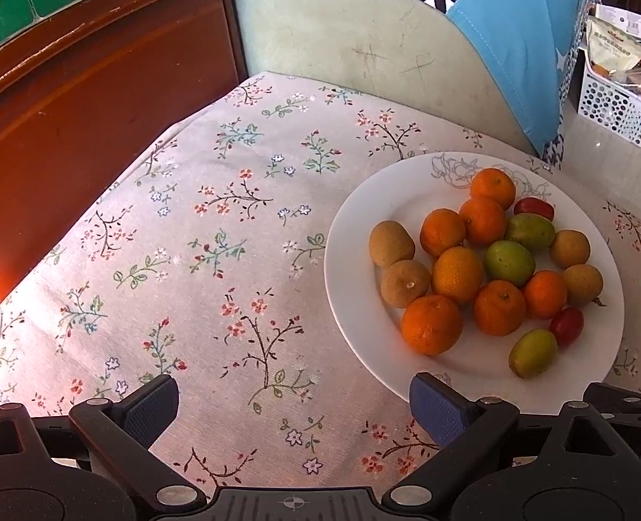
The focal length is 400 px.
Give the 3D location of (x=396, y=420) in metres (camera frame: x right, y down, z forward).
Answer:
(0.041, 0.084, 0.197)

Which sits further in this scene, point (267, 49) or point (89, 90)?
point (267, 49)

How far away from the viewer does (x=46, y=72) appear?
8.66 inches

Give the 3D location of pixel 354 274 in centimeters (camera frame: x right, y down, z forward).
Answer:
(2.0, 0.9, 23.8)

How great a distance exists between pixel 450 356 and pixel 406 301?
40 millimetres

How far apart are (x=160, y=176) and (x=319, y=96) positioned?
166mm

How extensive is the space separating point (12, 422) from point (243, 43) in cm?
43.4

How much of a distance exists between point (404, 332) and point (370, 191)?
0.110m

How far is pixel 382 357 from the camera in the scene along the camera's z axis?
205 mm

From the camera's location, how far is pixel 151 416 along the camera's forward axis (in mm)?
109

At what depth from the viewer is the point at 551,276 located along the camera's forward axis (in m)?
0.205

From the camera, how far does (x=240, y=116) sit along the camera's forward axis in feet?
1.181

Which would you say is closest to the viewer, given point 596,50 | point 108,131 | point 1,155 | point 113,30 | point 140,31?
point 1,155

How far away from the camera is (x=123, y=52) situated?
27.2 centimetres

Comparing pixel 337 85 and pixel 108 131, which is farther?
pixel 337 85

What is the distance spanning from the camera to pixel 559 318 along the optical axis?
0.202 metres

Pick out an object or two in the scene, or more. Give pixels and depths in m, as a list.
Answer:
- blue cushion (509, 20): 0.233 m
- white plate (353, 281): 0.235 m
- red-brown wooden cabinet (27, 127): 0.228 m

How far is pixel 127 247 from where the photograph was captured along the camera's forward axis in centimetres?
28.0
